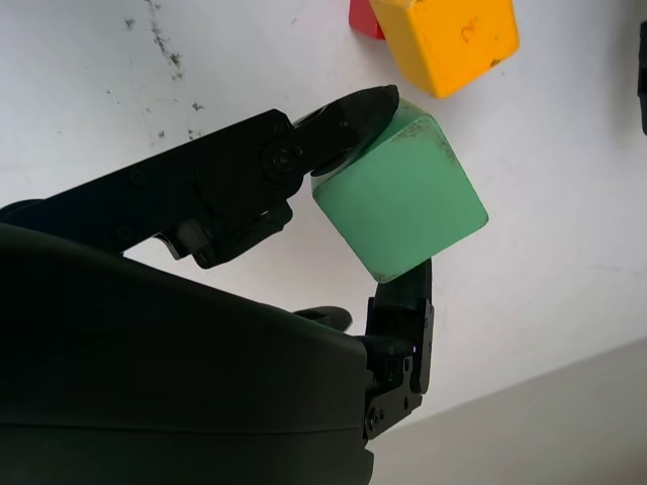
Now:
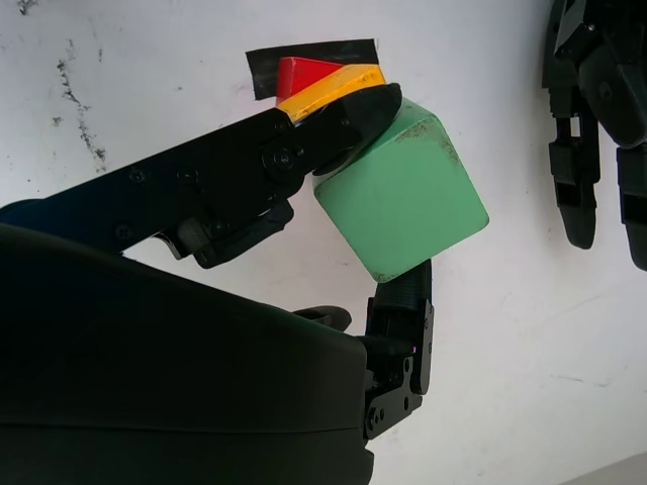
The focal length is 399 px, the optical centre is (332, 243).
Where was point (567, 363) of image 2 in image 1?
[609, 252]
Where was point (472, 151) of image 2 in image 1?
[549, 35]
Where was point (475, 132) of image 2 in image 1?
[556, 14]
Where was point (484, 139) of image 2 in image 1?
[564, 21]
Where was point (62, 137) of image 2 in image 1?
[136, 43]
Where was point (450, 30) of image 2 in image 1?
out of view
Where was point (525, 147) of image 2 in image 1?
[607, 27]
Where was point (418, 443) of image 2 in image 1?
[463, 327]
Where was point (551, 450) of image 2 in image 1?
[580, 330]
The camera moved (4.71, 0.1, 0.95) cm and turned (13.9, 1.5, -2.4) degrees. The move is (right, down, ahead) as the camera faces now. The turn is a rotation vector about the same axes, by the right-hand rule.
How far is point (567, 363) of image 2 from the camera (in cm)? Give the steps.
Match in image 1: (609, 252)
Lens distortion: small
With the camera's turn undone = (609, 252) rotated by (-13.9, -1.5, 2.4) degrees = (602, 362)
Shift in x = 602 - 567 = 35 px
Pixels from centre = 602 - 332 = 270 px
Depth = (focal length * move right - pixels from centre * move ahead) / shift = (399 * 4.71 - 270 * 0.95) / 35 = (1879.29 - 256.5) / 35 = 1622.79 / 35 = 46.4 cm
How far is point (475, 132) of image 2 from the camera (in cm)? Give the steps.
Match in image 1: (556, 14)
Lens distortion: small
With the camera's turn undone = (556, 14) rotated by (-13.9, -1.5, 2.4) degrees = (529, 139)
Shift in x = 529 - 475 = 54 px
Pixels from centre = 529 - 332 = 197 px
Depth = (focal length * move right - pixels from centre * move ahead) / shift = (399 * 4.71 - 197 * 0.95) / 54 = (1879.29 - 187.15) / 54 = 1692.14 / 54 = 31.3 cm
